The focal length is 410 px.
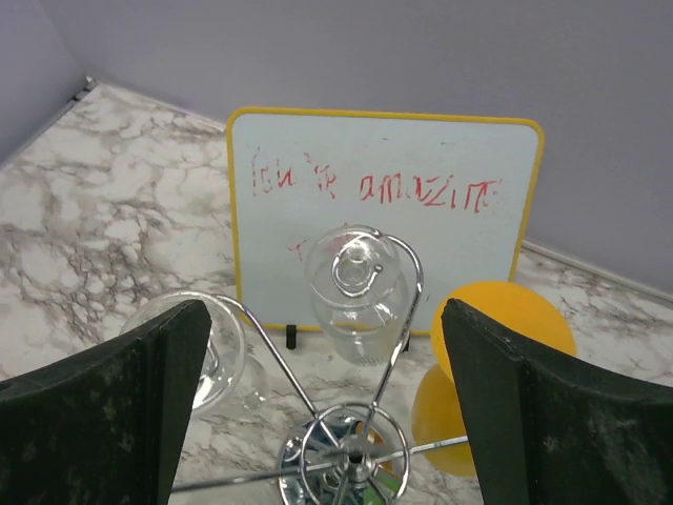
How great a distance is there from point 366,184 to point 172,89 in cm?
49.1

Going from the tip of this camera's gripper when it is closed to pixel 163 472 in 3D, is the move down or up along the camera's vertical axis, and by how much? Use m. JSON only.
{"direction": "down", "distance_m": 0.039}

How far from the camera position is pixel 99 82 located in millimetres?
812

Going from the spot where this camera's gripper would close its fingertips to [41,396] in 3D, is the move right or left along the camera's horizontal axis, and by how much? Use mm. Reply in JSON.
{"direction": "left", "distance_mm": 44}

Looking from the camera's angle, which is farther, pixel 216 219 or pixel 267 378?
pixel 216 219

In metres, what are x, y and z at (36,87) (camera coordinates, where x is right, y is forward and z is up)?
(-0.560, 0.751, 0.309)

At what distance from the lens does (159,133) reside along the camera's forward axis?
0.75m

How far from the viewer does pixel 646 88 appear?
414 millimetres

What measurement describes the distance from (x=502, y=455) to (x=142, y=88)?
0.89 m

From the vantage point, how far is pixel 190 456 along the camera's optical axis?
496 mm

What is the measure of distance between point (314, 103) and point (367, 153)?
0.22 metres

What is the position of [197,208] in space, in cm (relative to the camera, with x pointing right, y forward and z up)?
(-23.2, 66.9, 7.6)

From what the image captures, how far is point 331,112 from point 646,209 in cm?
42.9

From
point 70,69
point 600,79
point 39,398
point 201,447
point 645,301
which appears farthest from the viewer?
point 70,69

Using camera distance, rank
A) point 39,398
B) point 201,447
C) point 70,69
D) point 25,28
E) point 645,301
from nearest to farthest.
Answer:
point 39,398, point 201,447, point 645,301, point 25,28, point 70,69

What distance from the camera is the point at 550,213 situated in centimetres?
60.8

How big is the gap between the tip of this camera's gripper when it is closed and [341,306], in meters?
0.10

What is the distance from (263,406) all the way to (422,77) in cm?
46.2

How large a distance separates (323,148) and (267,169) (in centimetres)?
6.8

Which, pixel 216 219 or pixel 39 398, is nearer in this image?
pixel 39 398

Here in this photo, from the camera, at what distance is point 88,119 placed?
0.76m

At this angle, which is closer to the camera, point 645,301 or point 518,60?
point 518,60

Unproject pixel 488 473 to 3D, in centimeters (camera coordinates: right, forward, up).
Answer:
(3.8, 10.4, -5.6)

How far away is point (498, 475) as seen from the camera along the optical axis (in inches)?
3.84

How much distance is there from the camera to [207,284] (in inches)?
23.81

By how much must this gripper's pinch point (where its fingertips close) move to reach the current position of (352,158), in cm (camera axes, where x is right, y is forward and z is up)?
(2.0, 31.3, 12.8)

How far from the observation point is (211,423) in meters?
0.51
